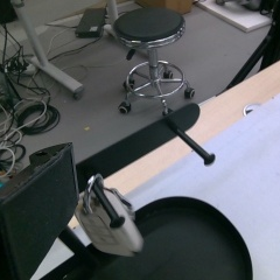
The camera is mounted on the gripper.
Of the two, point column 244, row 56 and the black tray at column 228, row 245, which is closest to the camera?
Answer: black tray at column 228, row 245
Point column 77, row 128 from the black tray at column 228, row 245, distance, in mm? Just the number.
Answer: 1188
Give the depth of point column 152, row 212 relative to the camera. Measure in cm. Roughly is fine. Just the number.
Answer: 32
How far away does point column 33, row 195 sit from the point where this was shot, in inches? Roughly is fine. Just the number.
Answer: 3
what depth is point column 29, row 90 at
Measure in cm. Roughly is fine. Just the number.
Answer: 163
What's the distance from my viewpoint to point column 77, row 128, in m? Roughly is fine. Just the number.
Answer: 1.38
